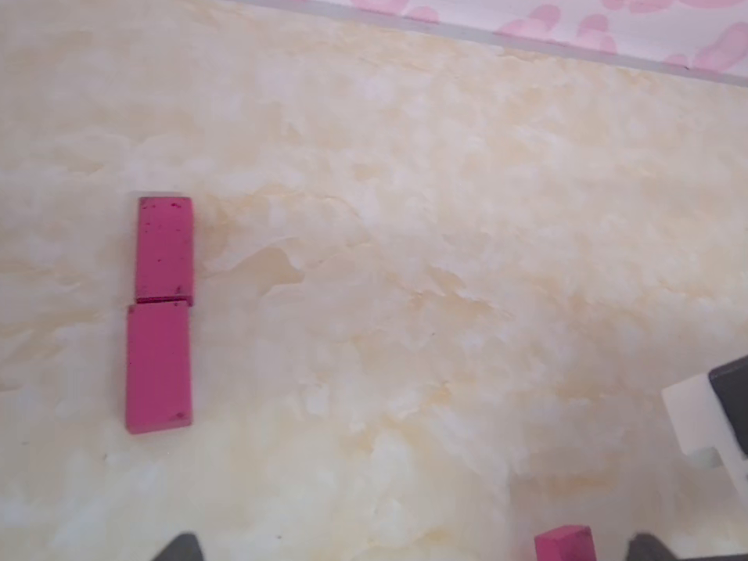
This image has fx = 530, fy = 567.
Along the viewing direction, how far away is the pink block seen at (161, 318)? About 276mm.
Could you tell me how long the pink block seen at (161, 318) is in the real world? About 62mm.
Compute the depth of the magenta rectangular block seen at (167, 214) in camera coordinates. About 302mm.
